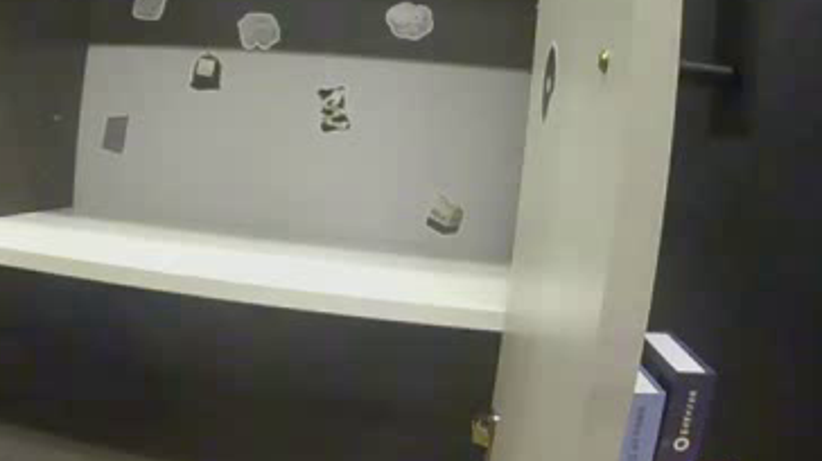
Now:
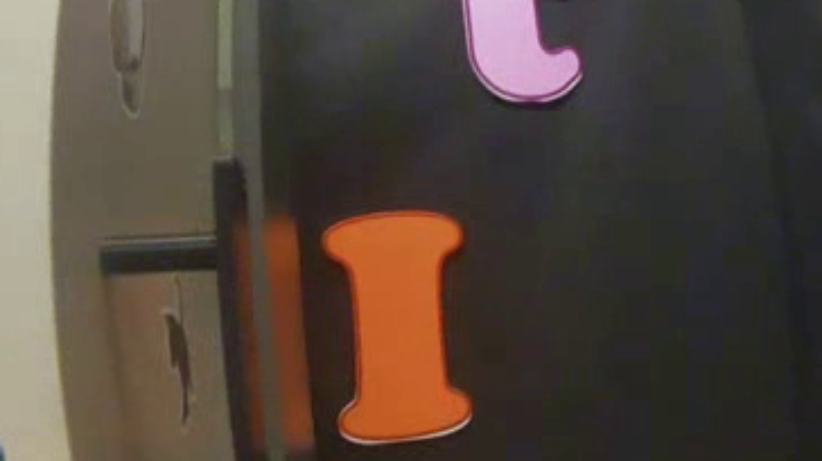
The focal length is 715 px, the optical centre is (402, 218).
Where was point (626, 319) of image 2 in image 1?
[805, 163]
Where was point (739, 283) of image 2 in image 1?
out of view
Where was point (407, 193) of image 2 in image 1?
hidden
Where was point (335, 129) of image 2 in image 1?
out of view
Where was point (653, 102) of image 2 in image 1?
out of view
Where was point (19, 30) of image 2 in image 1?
out of view
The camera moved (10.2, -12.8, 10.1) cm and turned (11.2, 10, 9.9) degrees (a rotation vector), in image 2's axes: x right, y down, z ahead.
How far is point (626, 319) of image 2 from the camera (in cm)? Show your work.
Match in image 1: (805, 163)
Lens distortion: too large to triangulate
Depth by eye ≈ 83.9 cm
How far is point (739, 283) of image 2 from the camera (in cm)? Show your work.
Match in image 1: out of view, so can't triangulate
Depth by eye ≈ 86.2 cm
